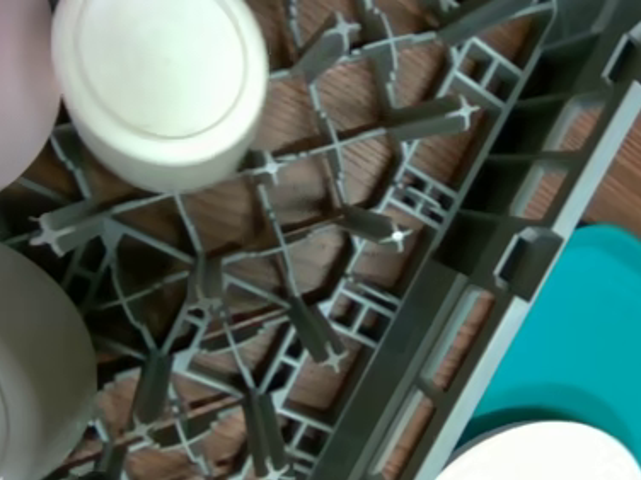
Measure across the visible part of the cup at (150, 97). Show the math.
Physical size ≈ 5.4 cm
Edge pixels: (63, 97), (265, 97)
Apparent size = 265 − 63 = 202 px
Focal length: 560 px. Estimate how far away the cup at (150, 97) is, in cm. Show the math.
Distance from the camera = focal length × physical size ÷ apparent size = 560 × 5.4 ÷ 202 = 15.0 cm
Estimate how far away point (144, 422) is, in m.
0.21
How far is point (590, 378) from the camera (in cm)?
36.4
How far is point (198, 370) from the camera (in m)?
0.28
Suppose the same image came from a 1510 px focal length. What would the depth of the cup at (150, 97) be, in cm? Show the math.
Distance from the camera = focal length × physical size ÷ apparent size = 1510 × 5.4 ÷ 202 = 40.4 cm
